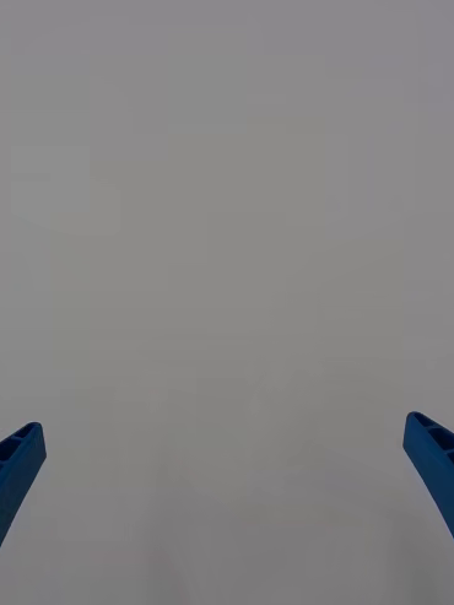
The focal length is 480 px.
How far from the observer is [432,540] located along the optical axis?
0.728 ft

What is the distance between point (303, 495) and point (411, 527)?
51mm

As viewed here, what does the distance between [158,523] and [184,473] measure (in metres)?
0.028

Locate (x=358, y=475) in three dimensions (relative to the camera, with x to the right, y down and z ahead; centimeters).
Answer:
(6.1, 8.0, 22.4)

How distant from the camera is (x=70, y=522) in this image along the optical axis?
240 mm

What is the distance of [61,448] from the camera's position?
0.791ft

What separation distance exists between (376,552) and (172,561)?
96mm

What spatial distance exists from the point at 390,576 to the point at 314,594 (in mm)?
36

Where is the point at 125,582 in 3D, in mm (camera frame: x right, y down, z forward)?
(-50, 139, 240)

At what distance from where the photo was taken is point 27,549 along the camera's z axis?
24.7 cm

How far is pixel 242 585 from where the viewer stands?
0.229 metres

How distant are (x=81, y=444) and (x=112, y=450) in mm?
16

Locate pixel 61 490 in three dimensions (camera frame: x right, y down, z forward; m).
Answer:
(-0.082, 0.093, 0.239)

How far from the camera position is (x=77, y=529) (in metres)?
0.240

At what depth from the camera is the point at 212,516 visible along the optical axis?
229 mm

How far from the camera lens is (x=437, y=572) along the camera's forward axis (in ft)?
0.726

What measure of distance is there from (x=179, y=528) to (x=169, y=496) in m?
0.016

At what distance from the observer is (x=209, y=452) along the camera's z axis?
9.15 inches
